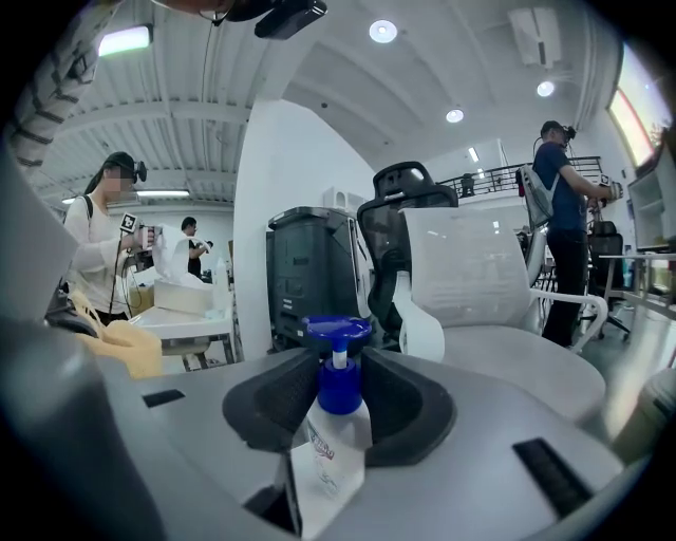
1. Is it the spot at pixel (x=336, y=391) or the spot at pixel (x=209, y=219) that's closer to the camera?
the spot at pixel (x=336, y=391)
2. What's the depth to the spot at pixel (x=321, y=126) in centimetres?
around 237 centimeters
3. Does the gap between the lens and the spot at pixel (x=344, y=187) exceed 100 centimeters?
yes
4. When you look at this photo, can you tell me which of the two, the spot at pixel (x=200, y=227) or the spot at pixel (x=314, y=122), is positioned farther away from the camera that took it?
the spot at pixel (x=200, y=227)
